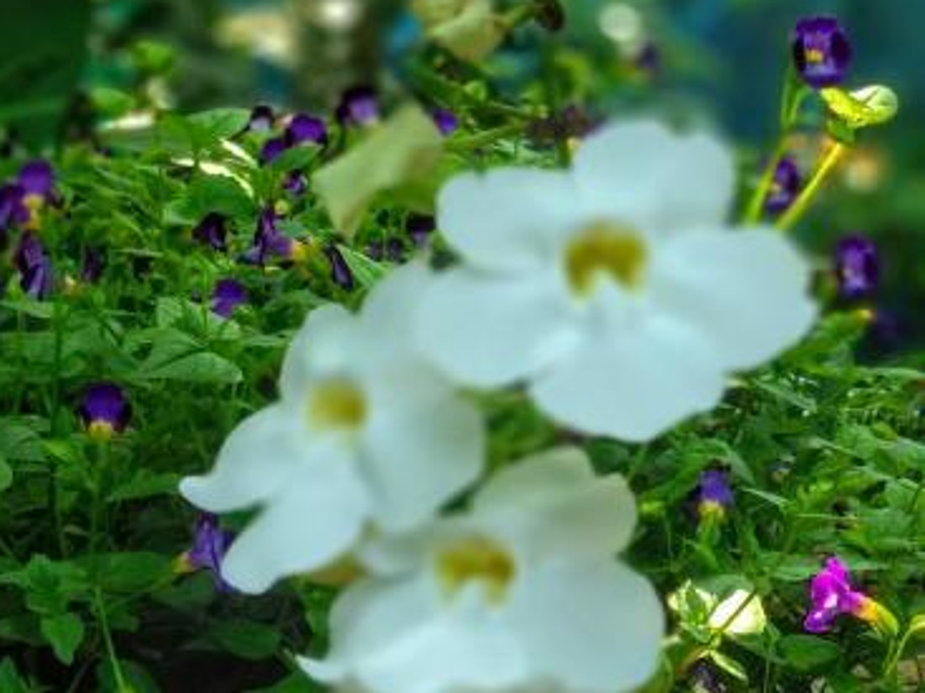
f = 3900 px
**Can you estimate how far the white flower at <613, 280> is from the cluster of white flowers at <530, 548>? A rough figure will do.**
2 inches

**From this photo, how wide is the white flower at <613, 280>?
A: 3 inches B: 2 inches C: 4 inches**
A

